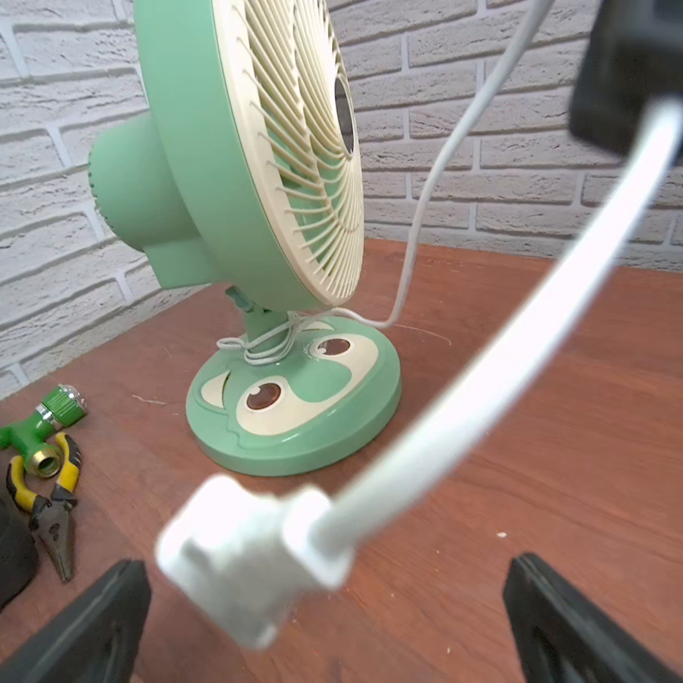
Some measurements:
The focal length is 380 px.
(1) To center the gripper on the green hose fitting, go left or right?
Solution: Left
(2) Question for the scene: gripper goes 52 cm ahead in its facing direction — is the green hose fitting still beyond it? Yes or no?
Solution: No
